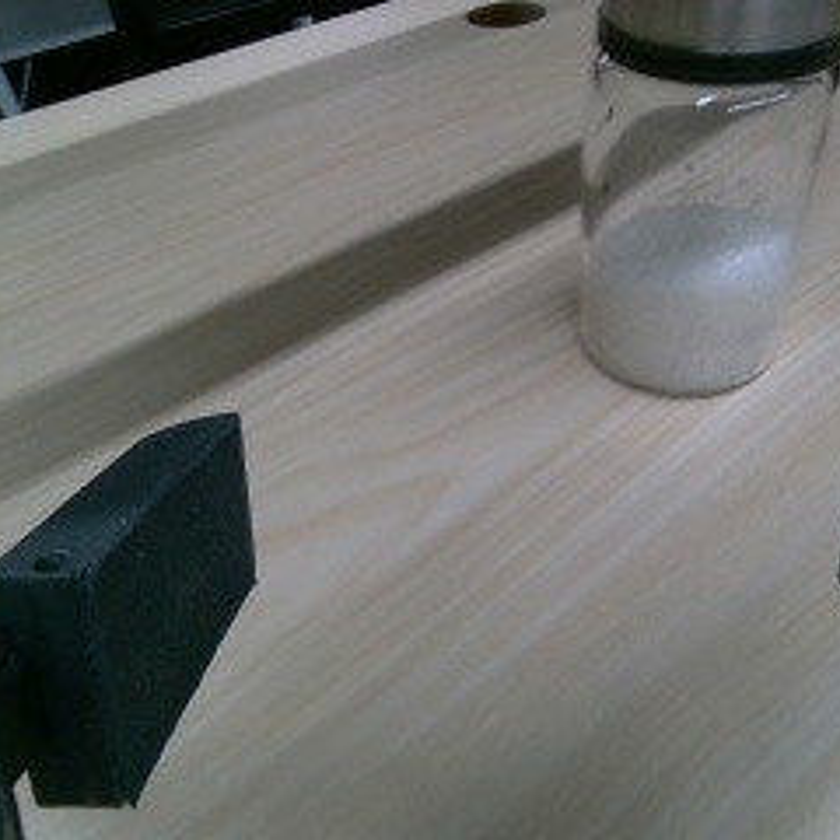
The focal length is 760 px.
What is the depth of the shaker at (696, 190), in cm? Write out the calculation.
Actual size: about 7.1 cm
Edge pixels: (581, 177), (810, 203)
Apparent size = sqrt((810 - 581)^2 + (203 - 177)^2) = 230 px
Distance = focal length * actual size / apparent size = 760 * 7.1 / 230 = 23.5 cm
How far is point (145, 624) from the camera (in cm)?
7.5
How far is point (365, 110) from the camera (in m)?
0.46
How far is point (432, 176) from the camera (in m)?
0.39
